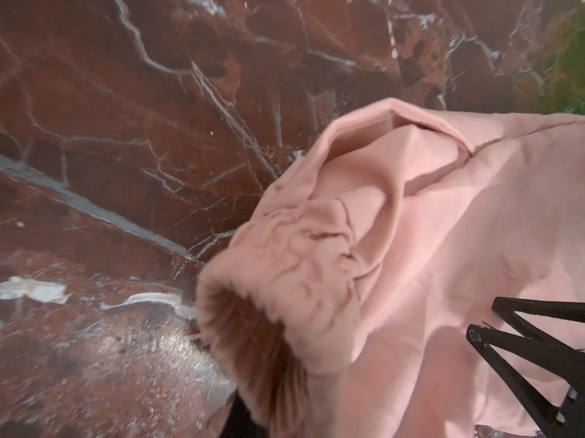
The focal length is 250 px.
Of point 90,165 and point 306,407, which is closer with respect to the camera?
point 306,407

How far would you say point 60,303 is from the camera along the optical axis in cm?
14.1

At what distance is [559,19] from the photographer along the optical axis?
0.287 metres

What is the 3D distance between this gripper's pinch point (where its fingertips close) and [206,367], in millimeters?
112

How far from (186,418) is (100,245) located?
0.128 m

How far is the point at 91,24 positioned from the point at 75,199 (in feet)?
0.310

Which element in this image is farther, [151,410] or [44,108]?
[151,410]

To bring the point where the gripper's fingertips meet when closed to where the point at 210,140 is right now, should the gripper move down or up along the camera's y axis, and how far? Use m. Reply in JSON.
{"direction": "up", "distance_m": 0.100}

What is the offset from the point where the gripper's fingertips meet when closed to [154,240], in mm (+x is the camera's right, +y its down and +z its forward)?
(-86, -38, 63)

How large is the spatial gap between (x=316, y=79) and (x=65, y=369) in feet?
0.809

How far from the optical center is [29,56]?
0.419ft

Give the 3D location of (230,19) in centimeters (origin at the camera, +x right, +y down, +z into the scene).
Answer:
(-4.2, -12.5, 16.3)

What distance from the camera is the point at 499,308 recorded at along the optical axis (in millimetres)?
233

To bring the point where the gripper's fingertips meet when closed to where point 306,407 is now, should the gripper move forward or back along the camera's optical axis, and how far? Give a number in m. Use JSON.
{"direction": "back", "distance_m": 0.030}

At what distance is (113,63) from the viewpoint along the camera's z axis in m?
0.141

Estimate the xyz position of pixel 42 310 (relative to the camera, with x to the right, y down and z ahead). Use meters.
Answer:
(-0.146, 0.050, 0.138)

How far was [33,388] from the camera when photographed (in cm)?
14.0

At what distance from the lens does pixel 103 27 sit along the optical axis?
138 mm

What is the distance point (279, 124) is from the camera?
0.594 feet

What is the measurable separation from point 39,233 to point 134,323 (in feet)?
0.240

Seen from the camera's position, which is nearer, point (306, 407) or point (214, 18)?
point (306, 407)

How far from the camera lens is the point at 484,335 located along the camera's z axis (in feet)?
0.655

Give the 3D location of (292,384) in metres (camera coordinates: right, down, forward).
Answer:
(0.000, 0.045, 0.072)

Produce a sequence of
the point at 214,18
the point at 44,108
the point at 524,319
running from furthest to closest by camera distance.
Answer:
1. the point at 524,319
2. the point at 214,18
3. the point at 44,108

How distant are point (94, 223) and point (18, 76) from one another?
8.2 centimetres

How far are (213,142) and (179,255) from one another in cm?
7.5

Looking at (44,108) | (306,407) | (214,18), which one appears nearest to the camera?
(306,407)
